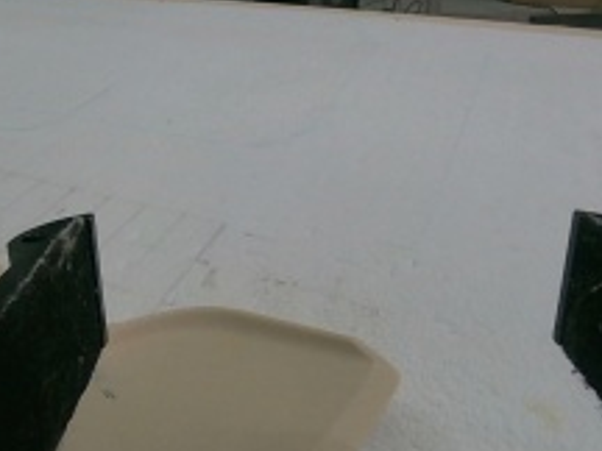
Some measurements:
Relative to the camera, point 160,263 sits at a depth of 0.226 m.
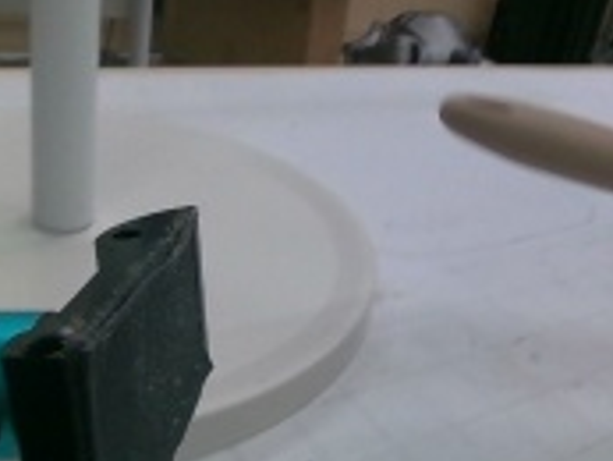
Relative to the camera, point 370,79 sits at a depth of 0.520 m.
